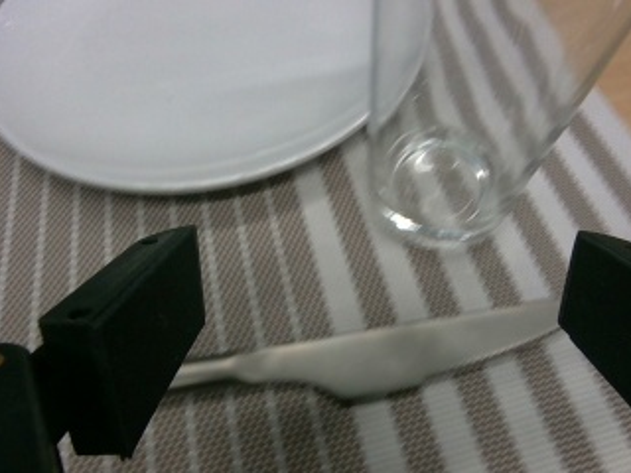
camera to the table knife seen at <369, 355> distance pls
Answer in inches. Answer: Somewhere near 5.4 inches.
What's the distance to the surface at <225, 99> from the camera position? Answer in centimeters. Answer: Close to 19.7 centimeters.
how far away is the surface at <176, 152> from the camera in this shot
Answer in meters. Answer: 0.177 meters or so.
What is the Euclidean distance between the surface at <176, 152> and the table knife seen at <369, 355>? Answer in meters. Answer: Estimated: 0.111 meters.
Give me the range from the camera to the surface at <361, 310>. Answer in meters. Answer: Looks like 0.150 meters.
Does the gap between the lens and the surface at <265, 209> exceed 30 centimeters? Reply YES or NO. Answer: NO
